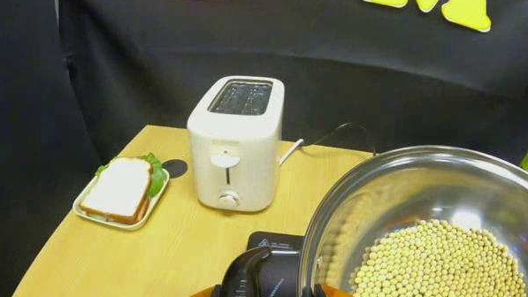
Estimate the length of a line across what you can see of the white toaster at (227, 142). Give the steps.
Real span ≈ 10.9 cm
Edge pixels: (189, 140), (276, 145)
Span in the image = √((276 − 189)² + (145 − 140)²) = 87 px
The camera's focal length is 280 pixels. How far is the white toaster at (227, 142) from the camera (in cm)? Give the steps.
Depth = focal length × real span / span in the image = 280 × 10.9 / 87 = 35.1 cm
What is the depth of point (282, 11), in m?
0.49
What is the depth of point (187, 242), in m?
0.35
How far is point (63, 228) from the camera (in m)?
0.32
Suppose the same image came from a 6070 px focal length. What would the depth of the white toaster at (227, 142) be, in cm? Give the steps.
Depth = focal length × real span / span in the image = 6070 × 10.9 / 87 = 760.5 cm
